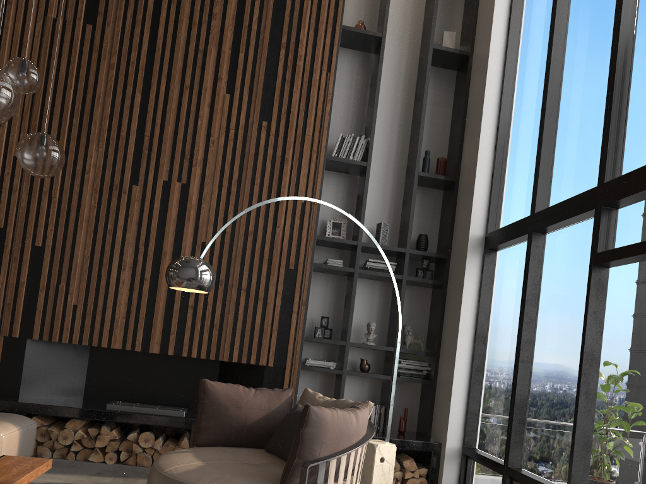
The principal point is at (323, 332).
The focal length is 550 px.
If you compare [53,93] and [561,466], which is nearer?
[561,466]

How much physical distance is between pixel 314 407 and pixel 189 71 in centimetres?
371

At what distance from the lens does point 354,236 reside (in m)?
5.79

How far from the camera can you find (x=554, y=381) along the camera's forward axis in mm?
4081

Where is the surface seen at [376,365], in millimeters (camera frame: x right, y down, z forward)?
(580, 360, 5938)

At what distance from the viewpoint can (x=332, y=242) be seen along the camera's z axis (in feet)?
18.3

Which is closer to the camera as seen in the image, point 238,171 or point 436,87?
point 238,171

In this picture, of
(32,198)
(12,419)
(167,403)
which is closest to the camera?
(12,419)

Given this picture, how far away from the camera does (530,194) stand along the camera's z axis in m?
4.79

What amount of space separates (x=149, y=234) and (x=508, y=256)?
10.9 ft

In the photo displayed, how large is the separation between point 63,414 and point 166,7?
387 centimetres

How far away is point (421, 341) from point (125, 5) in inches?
170

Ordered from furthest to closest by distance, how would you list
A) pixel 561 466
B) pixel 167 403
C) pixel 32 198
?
1. pixel 167 403
2. pixel 32 198
3. pixel 561 466

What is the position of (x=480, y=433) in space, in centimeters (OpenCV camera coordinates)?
(147, 95, 517)

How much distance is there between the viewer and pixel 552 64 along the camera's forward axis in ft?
14.8

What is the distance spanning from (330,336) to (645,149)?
319cm

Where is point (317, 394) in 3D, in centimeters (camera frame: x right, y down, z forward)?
(-5, 49, 432)

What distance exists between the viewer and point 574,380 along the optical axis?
3.85 meters

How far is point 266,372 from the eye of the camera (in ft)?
17.3

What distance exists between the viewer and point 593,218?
3.68 meters

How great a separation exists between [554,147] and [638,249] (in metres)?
1.63

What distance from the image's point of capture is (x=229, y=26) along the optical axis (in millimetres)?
5252
